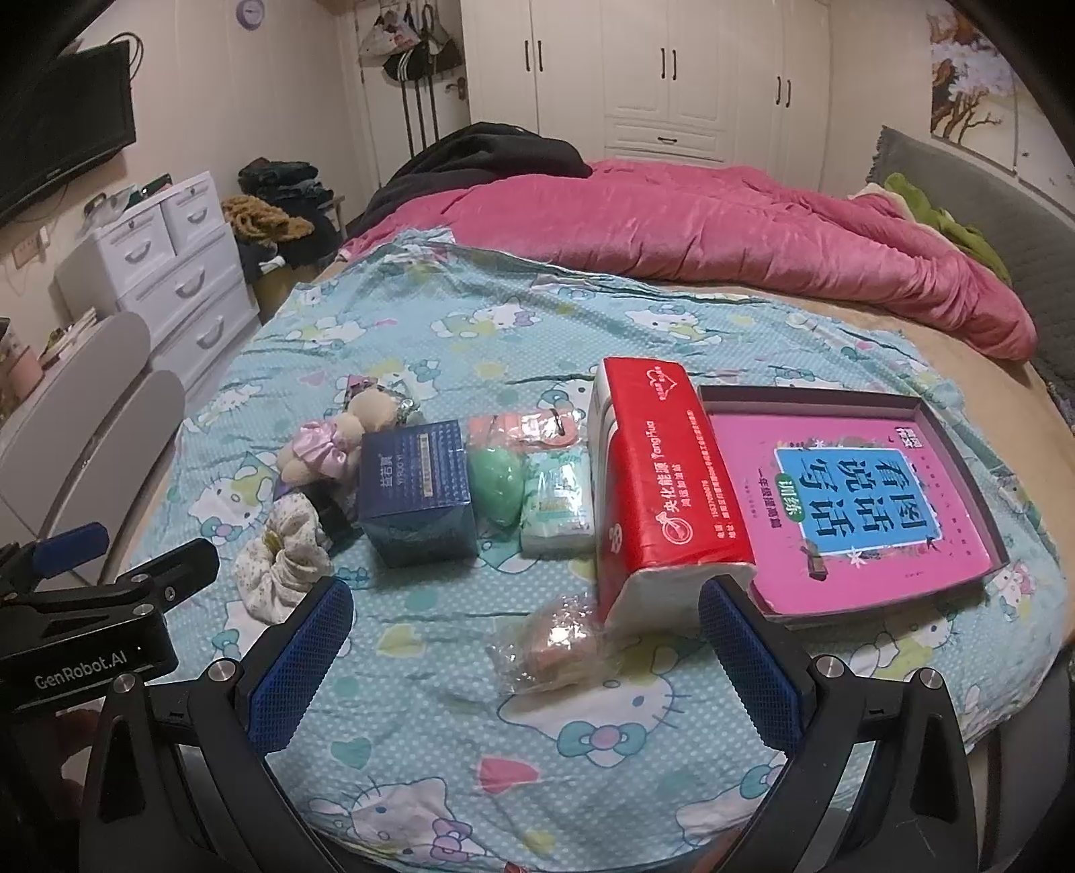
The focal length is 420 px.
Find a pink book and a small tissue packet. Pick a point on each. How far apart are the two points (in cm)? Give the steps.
Pink book: at (847, 497), depth: about 27.8 cm
Small tissue packet: at (558, 501), depth: about 29.0 cm
Difference across the image: about 25.2 cm
Depth difference = 29.0 - 27.8 = 1.2 cm
Distance = sqrt(difference across the image^2 + depth difference^2) = sqrt(25.2^2 + 1.2^2) = 25.2 cm
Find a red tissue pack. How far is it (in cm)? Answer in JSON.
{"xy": [662, 484], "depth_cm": 21.7}
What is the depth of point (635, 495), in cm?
21.5
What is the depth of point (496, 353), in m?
0.44
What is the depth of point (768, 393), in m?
0.35
